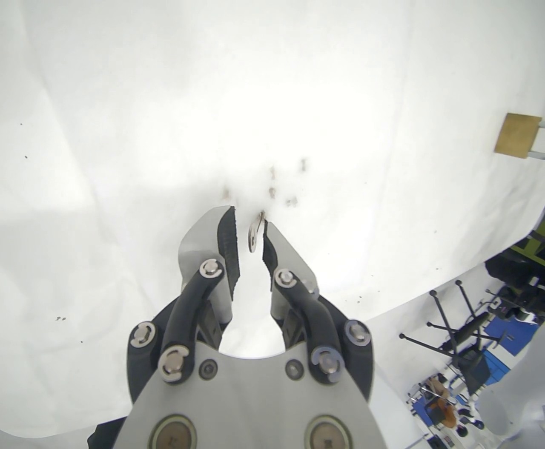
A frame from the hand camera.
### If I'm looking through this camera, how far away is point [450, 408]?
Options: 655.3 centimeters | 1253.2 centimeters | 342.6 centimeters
342.6 centimeters

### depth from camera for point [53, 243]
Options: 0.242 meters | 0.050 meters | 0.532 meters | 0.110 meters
0.110 meters

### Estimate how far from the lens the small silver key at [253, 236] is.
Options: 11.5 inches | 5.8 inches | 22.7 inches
5.8 inches

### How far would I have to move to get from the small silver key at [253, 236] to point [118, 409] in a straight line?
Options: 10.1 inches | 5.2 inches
10.1 inches

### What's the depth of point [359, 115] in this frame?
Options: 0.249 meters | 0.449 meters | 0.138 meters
0.138 meters

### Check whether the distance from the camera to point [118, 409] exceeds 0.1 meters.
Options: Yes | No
Yes

